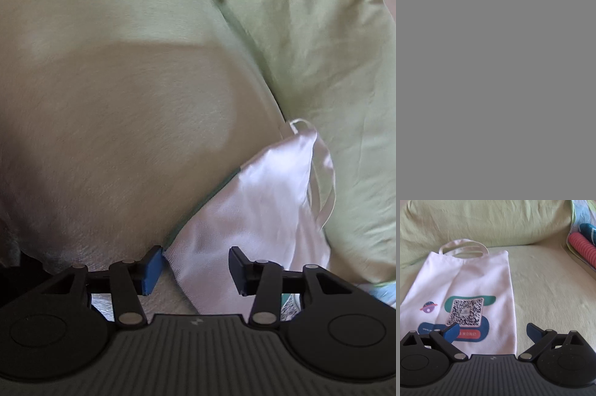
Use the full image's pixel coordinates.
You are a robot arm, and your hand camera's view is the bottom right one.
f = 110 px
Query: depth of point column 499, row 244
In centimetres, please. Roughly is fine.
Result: 57cm
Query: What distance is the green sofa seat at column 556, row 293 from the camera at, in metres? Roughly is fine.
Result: 0.31m
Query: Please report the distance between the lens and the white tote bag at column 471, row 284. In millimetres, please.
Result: 312mm
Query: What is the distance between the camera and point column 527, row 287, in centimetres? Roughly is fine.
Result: 33cm
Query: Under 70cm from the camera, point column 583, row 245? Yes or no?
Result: Yes
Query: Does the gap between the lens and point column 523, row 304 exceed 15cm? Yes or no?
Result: Yes
